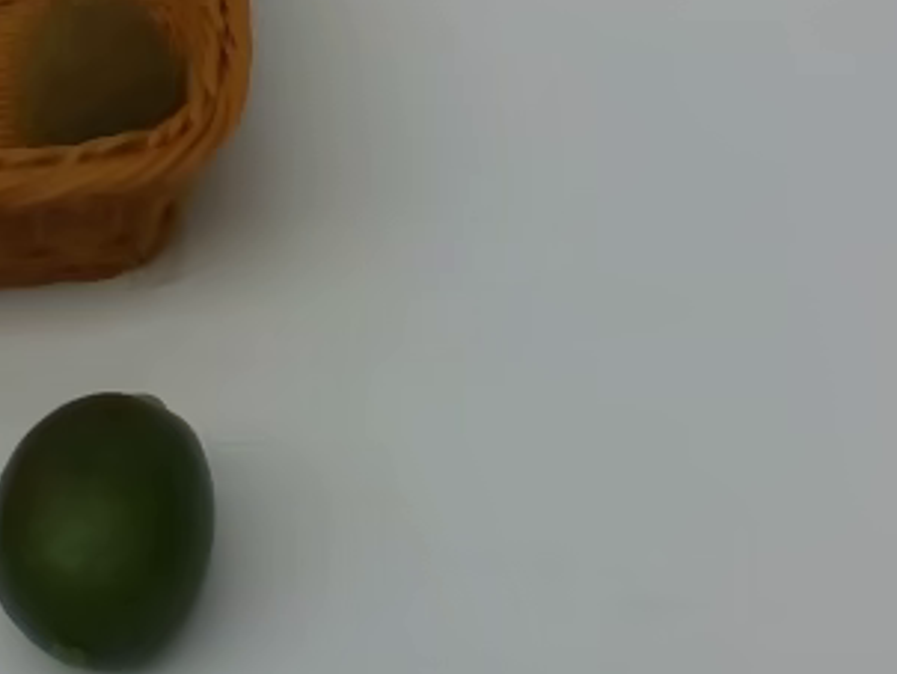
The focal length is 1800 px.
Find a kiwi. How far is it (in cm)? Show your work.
Position in the image: (102, 72)
Edge pixels: (19, 66), (182, 66)
Span in pixels = 182 - 19 = 163 px
True span: about 4.9 cm
Distance from the camera = focal length * true span / span in pixels = 1800 * 4.9 / 163 = 54.1 cm
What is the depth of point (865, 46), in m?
0.587
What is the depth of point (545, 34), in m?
0.609
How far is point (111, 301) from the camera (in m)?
0.548
